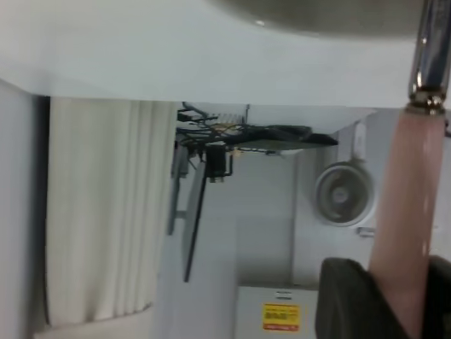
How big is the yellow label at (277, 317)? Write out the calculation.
Real size ≈ 16.2 cm
Edges: (263, 317), (299, 317)
Size in the image = 299 - 263 = 36 px
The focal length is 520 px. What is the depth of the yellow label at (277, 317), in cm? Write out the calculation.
Depth = focal length · real size / size in the image = 520 · 16.2 / 36 = 234.0 cm
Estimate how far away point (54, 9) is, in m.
0.37
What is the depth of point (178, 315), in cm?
243.4
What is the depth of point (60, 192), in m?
0.77
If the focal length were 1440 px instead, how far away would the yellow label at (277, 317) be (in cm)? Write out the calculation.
Depth = focal length · real size / size in the image = 1440 · 16.2 / 36 = 648.0 cm
